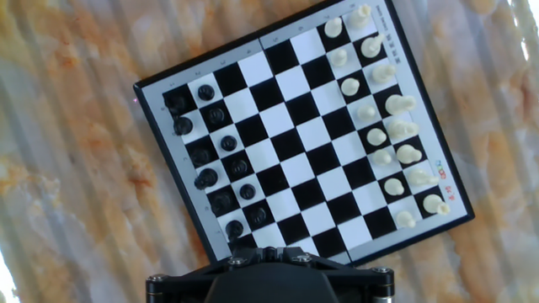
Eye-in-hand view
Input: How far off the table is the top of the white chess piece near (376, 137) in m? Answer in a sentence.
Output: It reaches 0.030 meters.
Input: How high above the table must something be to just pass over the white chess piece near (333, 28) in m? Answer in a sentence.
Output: It reaches 0.026 meters.
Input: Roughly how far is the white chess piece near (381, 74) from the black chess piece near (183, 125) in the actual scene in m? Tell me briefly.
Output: ~0.159 meters
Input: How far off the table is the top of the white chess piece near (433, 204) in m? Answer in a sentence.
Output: Its top is 0.037 meters up.
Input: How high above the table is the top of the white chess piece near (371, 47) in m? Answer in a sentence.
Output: Its top is 0.041 meters up.
